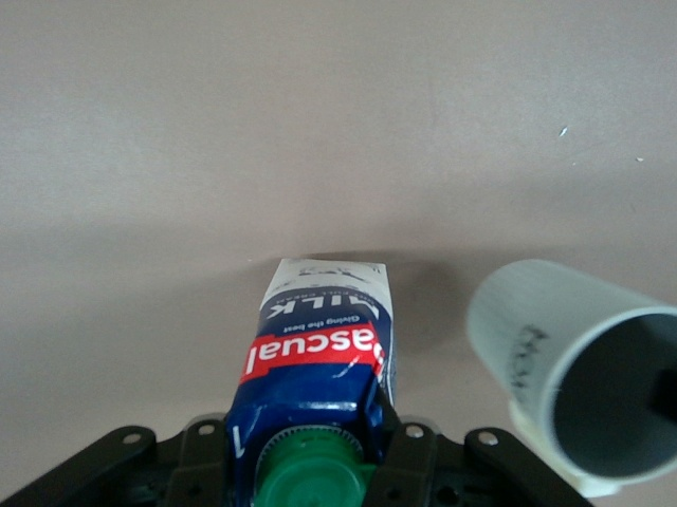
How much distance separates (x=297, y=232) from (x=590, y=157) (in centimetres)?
23.2

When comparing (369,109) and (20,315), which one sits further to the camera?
(20,315)

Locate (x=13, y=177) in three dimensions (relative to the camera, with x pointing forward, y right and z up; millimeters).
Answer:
(297, -240, 59)

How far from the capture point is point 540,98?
0.988 feet

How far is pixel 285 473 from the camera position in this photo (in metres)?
0.111

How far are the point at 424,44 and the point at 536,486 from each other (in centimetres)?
28.5

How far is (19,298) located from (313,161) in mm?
252

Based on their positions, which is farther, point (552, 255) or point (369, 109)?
point (552, 255)

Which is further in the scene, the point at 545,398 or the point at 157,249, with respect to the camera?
the point at 157,249

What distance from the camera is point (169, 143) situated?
297 mm

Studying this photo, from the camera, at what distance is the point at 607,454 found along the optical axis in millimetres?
200

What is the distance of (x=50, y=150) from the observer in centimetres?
29.4

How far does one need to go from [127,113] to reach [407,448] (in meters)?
0.294

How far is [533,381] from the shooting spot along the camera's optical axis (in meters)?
0.206

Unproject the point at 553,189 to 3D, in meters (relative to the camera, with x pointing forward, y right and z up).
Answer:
(0.315, 0.164, 0.053)

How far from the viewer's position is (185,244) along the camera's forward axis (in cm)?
31.2

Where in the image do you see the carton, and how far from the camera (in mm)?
(316, 338), 144 mm

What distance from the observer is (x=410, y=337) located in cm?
33.4
